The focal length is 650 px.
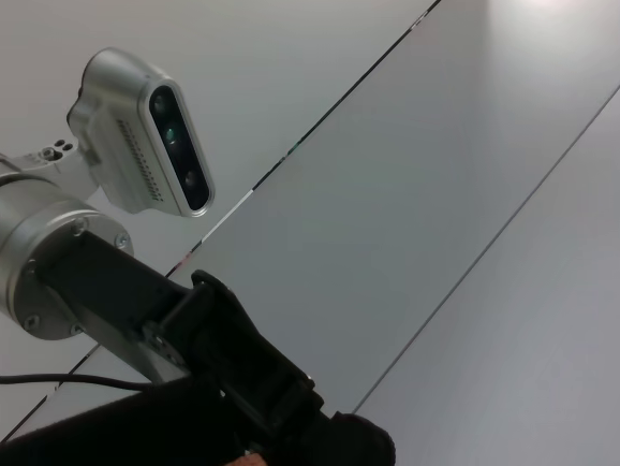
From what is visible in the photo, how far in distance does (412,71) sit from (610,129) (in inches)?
12.55

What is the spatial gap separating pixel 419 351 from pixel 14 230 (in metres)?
0.537

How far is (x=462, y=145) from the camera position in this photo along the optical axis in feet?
2.905

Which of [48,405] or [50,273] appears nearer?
[50,273]

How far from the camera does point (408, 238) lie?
2.703 ft

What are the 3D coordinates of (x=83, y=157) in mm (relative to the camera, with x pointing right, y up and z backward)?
(-103, 34, -297)

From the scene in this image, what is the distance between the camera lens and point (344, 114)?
1.011 meters

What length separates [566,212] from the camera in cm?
76.2

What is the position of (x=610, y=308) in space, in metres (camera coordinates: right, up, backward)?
(0.305, -0.077, -0.665)

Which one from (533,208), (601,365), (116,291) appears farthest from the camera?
(533,208)

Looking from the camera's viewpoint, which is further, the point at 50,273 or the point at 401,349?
the point at 401,349

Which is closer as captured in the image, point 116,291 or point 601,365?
point 116,291

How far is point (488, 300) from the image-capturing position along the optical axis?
2.392 feet

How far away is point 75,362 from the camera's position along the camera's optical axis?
0.897 meters

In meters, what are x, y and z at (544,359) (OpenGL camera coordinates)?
(0.236, -0.127, -0.659)

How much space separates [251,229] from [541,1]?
55.7 centimetres

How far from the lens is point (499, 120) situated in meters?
0.886

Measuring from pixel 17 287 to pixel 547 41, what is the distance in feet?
2.875

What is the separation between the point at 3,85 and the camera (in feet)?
2.514

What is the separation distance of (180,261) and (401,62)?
465 millimetres

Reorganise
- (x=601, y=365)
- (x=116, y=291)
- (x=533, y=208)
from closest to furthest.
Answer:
(x=116, y=291), (x=601, y=365), (x=533, y=208)

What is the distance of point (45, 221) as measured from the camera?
25.9 centimetres

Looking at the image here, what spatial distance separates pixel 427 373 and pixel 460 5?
2.113 ft
